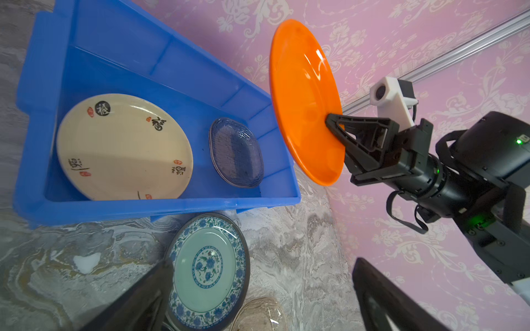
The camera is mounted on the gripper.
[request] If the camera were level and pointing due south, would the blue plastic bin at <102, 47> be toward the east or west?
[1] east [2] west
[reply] 1
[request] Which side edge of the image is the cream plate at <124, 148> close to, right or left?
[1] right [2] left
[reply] 2
